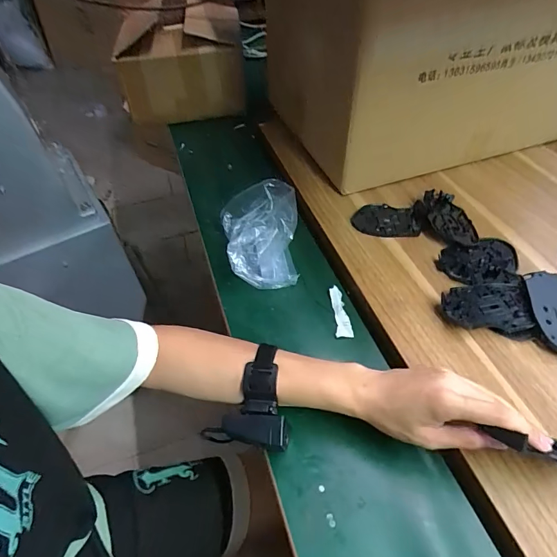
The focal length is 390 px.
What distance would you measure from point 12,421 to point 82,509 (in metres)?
0.16

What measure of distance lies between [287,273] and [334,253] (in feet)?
0.25

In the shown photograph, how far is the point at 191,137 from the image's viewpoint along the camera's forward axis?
2.762 feet

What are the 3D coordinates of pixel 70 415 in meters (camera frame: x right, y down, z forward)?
(-0.211, 0.139, 0.397)

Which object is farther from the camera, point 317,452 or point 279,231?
point 279,231

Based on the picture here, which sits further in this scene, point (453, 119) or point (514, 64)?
point (453, 119)

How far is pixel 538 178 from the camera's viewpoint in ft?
2.11

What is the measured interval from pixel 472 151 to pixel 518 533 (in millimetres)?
619

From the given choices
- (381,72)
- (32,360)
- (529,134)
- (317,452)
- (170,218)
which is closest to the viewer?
(32,360)

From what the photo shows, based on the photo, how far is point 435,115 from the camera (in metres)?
0.64

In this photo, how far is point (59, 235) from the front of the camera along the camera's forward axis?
2.571 ft

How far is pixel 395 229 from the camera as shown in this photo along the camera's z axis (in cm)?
59.3

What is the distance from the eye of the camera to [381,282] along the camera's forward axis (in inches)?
20.77

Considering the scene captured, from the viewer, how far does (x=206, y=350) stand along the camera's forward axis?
1.420 ft

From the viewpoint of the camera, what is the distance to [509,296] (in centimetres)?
48.8

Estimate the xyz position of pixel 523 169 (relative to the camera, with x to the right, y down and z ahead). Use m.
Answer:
(0.416, -0.186, 0.666)

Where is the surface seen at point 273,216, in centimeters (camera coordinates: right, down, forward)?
(-0.7, -9.1, 57.3)

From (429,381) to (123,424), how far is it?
0.92 metres

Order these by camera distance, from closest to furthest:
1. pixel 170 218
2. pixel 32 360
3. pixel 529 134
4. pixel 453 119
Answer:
pixel 32 360
pixel 453 119
pixel 529 134
pixel 170 218

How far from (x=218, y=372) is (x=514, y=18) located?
1.984ft

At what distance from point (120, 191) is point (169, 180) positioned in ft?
0.83

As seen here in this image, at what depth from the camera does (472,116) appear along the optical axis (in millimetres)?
656

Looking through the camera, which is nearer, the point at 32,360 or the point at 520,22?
the point at 32,360
